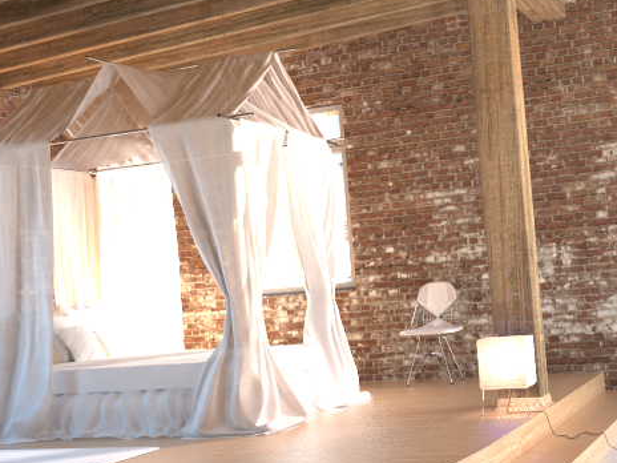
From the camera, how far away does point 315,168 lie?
9.06m

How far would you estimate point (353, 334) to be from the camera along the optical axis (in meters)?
11.2

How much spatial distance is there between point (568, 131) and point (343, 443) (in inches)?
185

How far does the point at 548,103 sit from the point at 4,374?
17.4 ft

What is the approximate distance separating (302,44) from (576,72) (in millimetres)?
2624

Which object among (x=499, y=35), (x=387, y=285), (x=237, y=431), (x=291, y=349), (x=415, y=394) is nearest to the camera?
(x=237, y=431)

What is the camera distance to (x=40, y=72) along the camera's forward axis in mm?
11094

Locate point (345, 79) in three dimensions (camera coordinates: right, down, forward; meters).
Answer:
(0.35, -1.46, 11.27)

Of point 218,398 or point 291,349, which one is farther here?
point 291,349

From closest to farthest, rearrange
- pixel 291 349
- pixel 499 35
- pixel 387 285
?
pixel 499 35 → pixel 291 349 → pixel 387 285

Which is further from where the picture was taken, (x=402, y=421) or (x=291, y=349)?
(x=291, y=349)

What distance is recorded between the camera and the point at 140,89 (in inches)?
328

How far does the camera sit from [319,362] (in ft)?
29.3

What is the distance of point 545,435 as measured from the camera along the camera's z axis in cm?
769

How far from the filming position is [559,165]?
1050 cm

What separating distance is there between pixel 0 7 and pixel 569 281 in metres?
5.38

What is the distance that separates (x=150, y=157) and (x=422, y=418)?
11.7 feet

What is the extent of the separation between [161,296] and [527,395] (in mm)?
3473

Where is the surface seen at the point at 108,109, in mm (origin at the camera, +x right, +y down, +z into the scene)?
(-1612, -978, 9399)

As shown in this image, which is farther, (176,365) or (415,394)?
(415,394)

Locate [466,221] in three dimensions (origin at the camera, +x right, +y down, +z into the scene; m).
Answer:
(1.44, -0.09, 10.80)

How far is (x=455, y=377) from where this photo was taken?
1081 centimetres

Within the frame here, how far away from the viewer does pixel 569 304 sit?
10.4m
